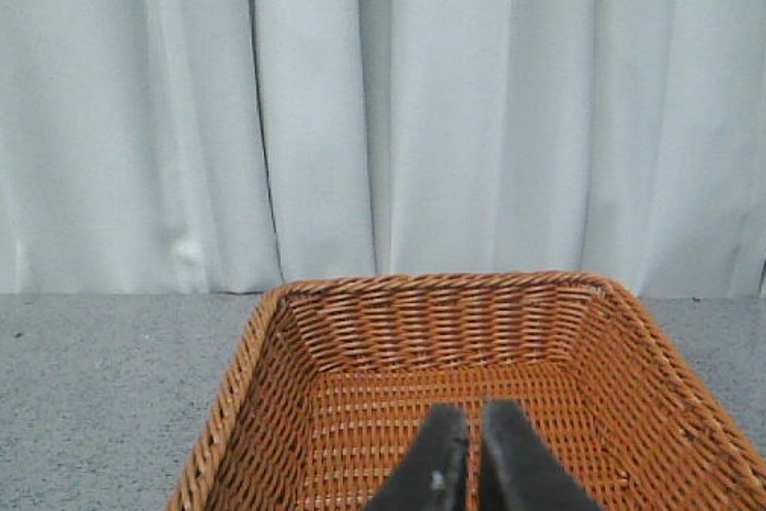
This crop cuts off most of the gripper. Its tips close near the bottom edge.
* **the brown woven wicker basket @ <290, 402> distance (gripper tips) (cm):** 33.8
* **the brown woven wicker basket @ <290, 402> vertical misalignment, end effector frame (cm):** 14.8 down
